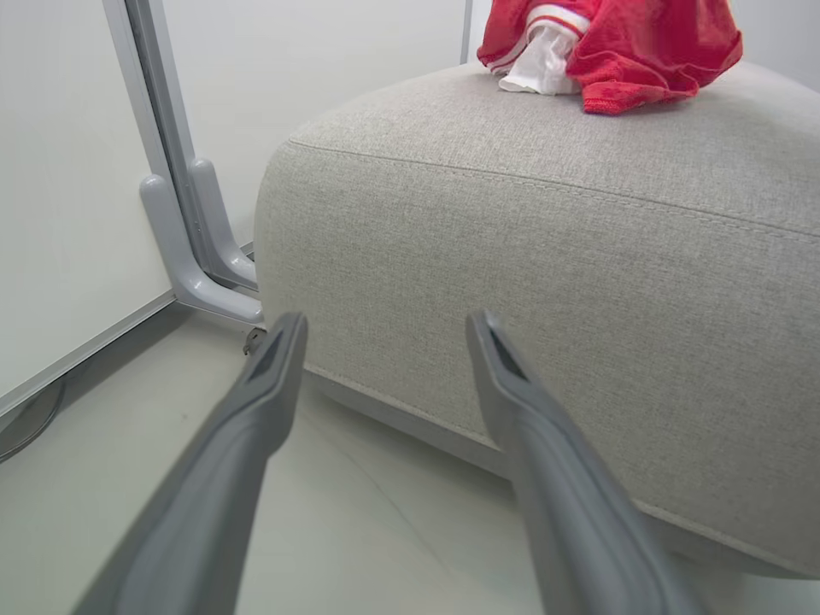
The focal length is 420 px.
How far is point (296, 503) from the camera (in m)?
0.43
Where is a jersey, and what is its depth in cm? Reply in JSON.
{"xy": [620, 51], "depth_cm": 28.7}
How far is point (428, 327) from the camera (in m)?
0.32
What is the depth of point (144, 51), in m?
0.48
